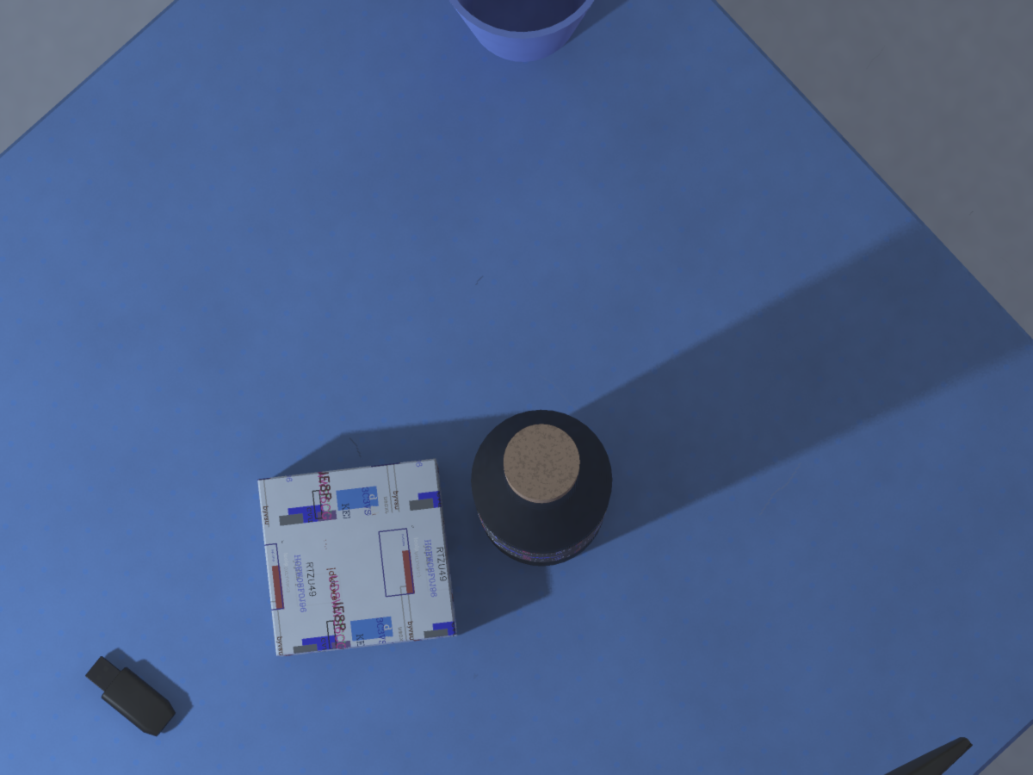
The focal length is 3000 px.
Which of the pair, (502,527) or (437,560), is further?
(437,560)

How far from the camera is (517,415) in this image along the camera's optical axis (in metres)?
1.274

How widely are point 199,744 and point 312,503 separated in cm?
12.6

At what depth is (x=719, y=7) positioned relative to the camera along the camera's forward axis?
1436mm

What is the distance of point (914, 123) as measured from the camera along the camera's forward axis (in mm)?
2297

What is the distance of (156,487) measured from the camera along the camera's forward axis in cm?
141.3

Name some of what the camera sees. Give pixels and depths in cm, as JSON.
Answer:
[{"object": "bottle", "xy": [541, 486], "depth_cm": 118.0}]

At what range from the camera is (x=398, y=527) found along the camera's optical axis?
1.383m

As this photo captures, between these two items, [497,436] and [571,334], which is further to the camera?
[571,334]

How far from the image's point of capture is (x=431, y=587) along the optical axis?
54.33 inches

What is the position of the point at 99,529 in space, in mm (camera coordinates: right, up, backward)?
(-196, -67, -1411)

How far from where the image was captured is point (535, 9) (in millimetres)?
1432

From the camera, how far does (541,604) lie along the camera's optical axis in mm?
1406

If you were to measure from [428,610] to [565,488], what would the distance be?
21.7 cm

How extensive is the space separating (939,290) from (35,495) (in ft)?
1.434

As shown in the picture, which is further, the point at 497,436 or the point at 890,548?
the point at 890,548

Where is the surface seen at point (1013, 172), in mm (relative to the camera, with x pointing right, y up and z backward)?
(379, 164, -2293)

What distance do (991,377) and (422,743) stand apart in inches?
12.50
